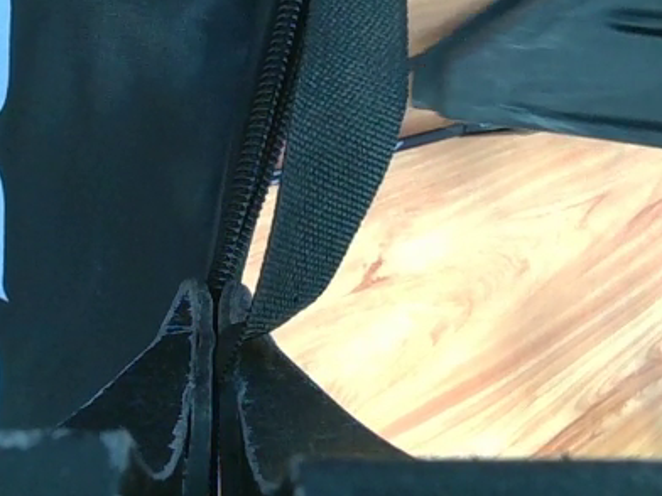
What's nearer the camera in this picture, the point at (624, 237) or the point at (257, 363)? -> The point at (257, 363).
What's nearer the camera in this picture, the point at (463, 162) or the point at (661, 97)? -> The point at (661, 97).
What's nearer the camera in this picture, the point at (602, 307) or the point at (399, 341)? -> The point at (399, 341).
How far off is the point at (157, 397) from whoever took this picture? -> 86 mm.
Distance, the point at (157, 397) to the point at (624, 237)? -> 439 mm.
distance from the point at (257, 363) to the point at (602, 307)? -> 403 mm.
